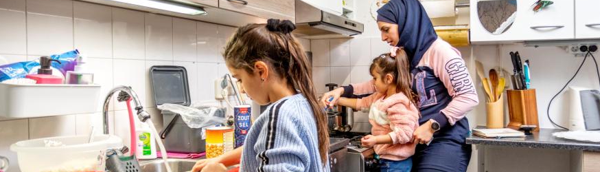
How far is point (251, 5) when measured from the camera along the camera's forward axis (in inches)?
66.4

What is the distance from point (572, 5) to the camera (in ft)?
6.55

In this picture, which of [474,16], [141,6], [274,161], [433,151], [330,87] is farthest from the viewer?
[330,87]

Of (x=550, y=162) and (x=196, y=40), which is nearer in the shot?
(x=196, y=40)

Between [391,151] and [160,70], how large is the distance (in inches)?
37.7

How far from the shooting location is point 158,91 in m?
1.76

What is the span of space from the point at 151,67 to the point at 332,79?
4.49 ft

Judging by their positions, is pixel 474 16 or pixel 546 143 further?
pixel 474 16

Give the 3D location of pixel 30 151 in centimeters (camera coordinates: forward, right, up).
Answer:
(111, -62, -15)

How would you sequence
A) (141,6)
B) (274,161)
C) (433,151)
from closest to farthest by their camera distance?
(274,161) → (141,6) → (433,151)

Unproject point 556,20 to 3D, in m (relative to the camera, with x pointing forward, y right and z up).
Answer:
(2.03, 1.18, 0.30)

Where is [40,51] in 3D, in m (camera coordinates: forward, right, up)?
(1.36, -0.73, 0.09)

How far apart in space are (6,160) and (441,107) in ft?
4.87

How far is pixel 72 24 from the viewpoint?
4.75ft

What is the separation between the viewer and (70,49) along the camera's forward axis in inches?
56.5

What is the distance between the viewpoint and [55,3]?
139 cm

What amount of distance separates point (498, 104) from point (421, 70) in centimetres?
65

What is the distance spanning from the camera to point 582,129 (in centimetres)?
212

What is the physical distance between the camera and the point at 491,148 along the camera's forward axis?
2493 mm

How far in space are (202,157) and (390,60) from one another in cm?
86

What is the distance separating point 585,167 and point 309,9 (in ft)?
4.33

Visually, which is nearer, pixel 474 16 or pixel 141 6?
pixel 141 6

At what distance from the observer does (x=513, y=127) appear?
7.39 ft
